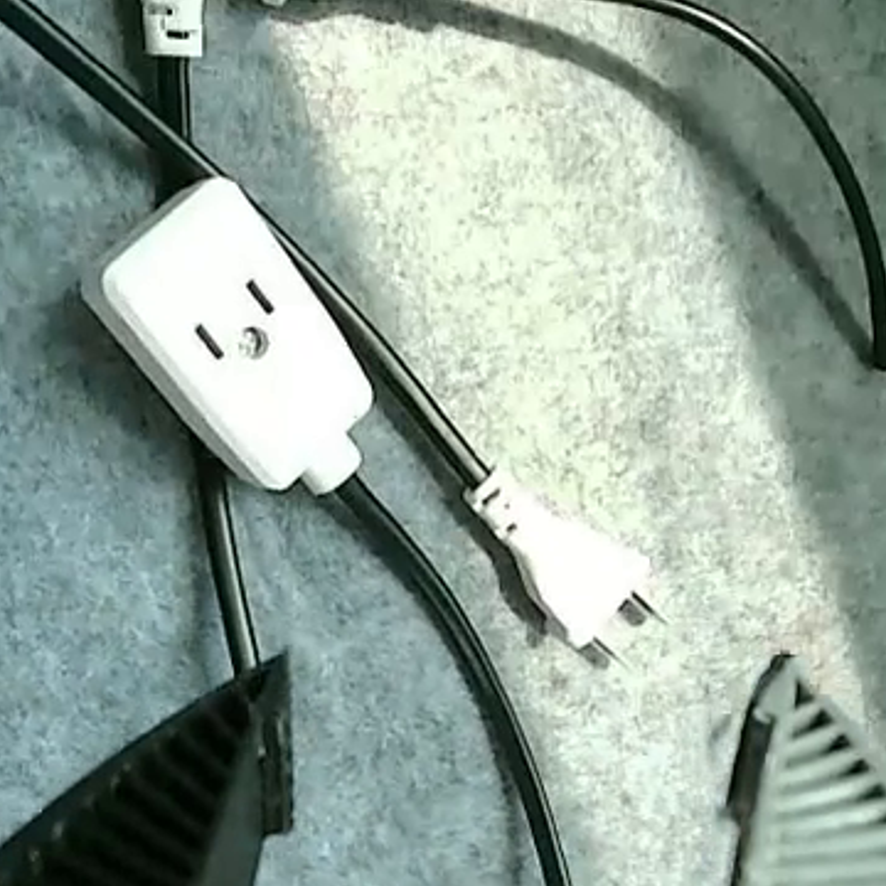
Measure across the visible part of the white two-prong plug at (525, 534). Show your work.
Real span ≈ 4.0 cm
Edge pixels: (472, 490), (618, 610)
Span in the image = sqrt((618 - 472)^2 + (610 - 490)^2) = 189 px
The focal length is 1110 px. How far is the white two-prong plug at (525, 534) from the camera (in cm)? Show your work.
Distance from the camera = focal length * real span / span in the image = 1110 * 4.0 / 189 = 23.5 cm
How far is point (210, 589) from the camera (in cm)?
21.7
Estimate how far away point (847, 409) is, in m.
0.243
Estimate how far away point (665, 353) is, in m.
0.231
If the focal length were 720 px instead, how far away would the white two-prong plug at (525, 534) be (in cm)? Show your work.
Distance from the camera = focal length * real span / span in the image = 720 * 4.0 / 189 = 15.2 cm
